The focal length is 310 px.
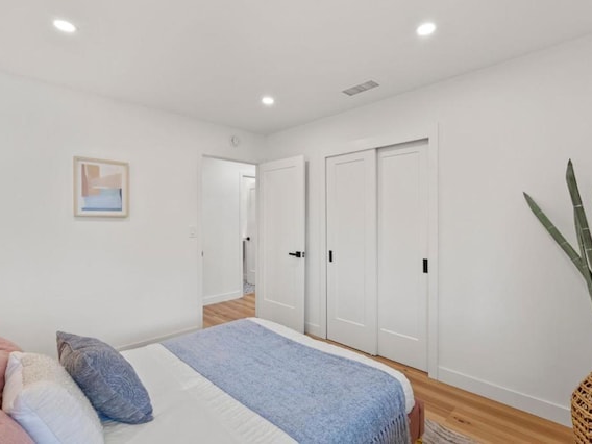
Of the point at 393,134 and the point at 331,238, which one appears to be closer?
the point at 393,134

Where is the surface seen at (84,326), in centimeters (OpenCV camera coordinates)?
(-193, 96, 294)

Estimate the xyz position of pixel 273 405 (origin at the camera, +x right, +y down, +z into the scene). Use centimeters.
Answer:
(-10, 84, 143)

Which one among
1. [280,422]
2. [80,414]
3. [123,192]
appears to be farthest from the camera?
[123,192]

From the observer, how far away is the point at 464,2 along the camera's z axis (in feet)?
5.57

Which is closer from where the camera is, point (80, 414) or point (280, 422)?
point (80, 414)

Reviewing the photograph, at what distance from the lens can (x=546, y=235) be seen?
211 cm

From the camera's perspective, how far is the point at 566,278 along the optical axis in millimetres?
2034

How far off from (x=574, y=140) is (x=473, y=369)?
1.82 m

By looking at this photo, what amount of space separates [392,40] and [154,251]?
9.60 feet

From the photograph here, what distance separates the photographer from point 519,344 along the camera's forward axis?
7.30 feet

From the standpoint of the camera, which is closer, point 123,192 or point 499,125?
point 499,125

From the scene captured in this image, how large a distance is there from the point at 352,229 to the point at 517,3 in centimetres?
217

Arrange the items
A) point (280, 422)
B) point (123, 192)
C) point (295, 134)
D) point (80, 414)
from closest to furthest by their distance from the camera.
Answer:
point (80, 414), point (280, 422), point (123, 192), point (295, 134)

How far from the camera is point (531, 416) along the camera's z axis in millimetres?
2135

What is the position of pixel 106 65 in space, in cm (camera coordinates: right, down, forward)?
(-143, -119, 243)

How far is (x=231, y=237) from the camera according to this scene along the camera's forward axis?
5439 mm

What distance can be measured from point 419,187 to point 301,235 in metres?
1.46

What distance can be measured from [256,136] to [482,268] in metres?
3.15

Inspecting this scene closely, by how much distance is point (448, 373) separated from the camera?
259 centimetres

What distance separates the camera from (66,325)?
2.85m

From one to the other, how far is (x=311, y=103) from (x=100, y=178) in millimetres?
2159

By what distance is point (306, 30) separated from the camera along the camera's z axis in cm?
197
